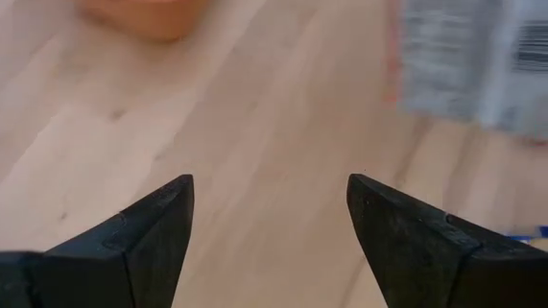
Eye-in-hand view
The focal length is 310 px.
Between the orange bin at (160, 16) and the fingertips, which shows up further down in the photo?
The fingertips
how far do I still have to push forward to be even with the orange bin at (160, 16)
15.1 centimetres
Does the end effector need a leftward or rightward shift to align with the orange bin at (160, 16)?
Left
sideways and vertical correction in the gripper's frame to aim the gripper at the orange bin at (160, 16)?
7.4 centimetres left / 6.2 centimetres up
